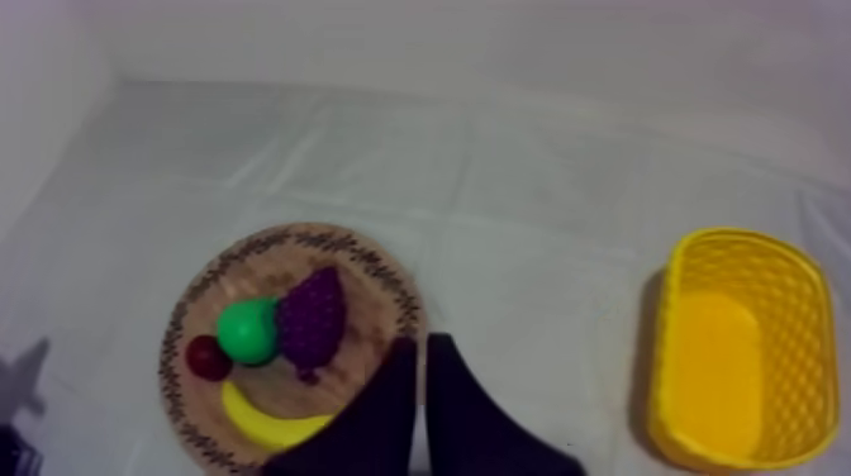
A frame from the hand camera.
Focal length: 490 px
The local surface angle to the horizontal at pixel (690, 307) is 9 degrees.
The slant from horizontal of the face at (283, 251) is 8 degrees.
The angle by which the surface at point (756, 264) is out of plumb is 7 degrees.
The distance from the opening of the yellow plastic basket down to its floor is 10.5 cm.
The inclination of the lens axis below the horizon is 57 degrees.
